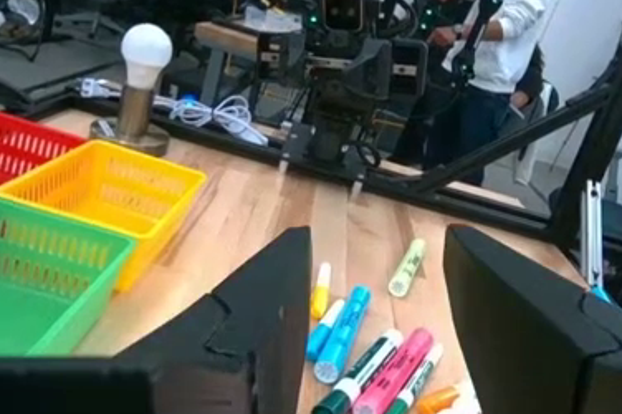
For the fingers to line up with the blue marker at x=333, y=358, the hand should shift 1.2 cm left.
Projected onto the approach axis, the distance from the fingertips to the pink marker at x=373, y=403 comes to 17.8 cm.
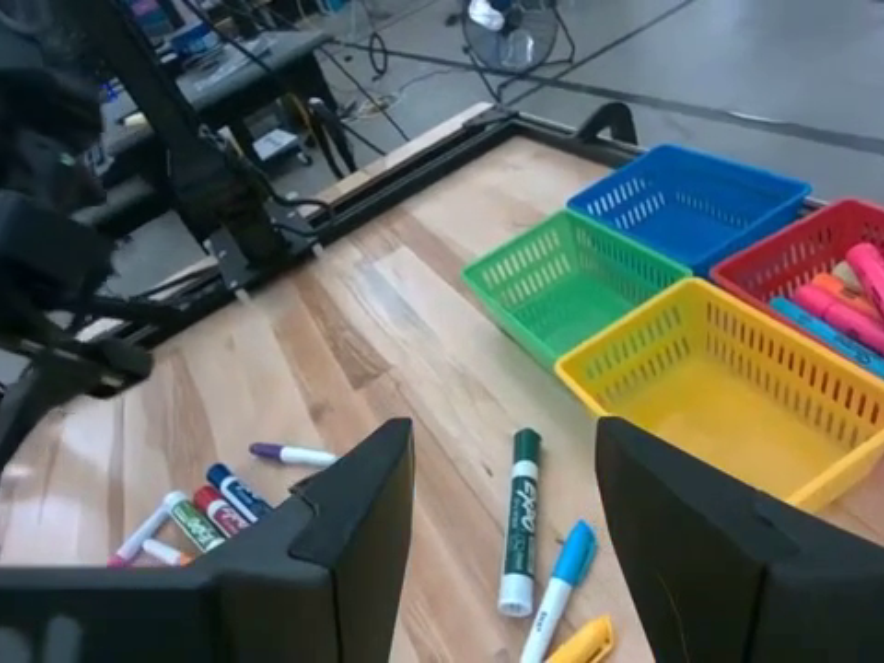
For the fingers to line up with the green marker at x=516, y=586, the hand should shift 2.7 cm right.
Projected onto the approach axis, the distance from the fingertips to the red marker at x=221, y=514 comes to 26.8 cm.
